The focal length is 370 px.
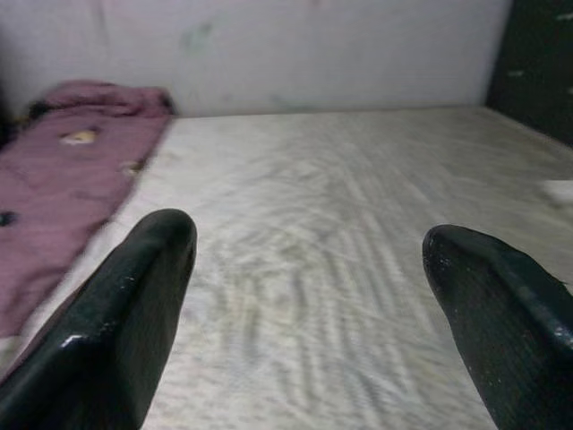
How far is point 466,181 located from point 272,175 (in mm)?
487

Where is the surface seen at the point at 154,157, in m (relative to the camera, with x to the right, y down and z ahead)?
(-0.384, -0.166, 1.044)

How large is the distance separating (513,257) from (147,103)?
1324 mm

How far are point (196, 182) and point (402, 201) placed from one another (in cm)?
49.8

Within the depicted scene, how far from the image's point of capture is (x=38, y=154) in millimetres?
999

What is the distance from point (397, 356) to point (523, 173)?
2.371ft

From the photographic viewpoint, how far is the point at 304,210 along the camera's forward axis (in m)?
0.793

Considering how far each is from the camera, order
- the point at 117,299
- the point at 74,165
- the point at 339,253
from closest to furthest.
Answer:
the point at 117,299
the point at 339,253
the point at 74,165

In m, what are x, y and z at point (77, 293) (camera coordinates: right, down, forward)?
(-0.038, 0.014, 0.065)

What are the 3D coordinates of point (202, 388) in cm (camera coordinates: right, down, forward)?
(-10.6, 21.4, 45.0)

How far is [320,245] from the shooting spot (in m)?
0.687

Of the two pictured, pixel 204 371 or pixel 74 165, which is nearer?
pixel 204 371

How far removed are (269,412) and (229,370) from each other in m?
0.077

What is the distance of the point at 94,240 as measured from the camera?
71.2cm

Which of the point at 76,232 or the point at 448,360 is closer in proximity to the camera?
the point at 448,360

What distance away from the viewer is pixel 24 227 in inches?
28.23

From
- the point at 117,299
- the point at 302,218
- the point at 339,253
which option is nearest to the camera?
the point at 117,299

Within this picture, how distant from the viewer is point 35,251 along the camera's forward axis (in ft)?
2.103

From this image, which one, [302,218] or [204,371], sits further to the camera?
[302,218]

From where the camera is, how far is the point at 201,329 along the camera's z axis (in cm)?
52.7

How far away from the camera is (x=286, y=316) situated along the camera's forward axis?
0.543 m

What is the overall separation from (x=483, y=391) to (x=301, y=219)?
68.7cm

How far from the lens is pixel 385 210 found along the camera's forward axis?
0.790 meters
